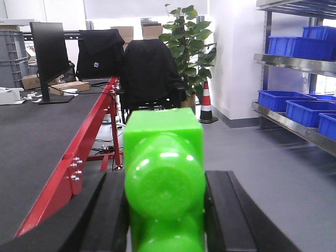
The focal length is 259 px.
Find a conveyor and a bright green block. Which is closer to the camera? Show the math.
Conveyor: at (31, 131), depth ~ 113.4 cm
Bright green block: at (164, 152), depth ~ 9.1 cm
Depths: 9.1 < 113.4
Answer: bright green block
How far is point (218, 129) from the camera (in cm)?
310.0
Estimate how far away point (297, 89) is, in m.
3.06
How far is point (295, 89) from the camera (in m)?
3.06
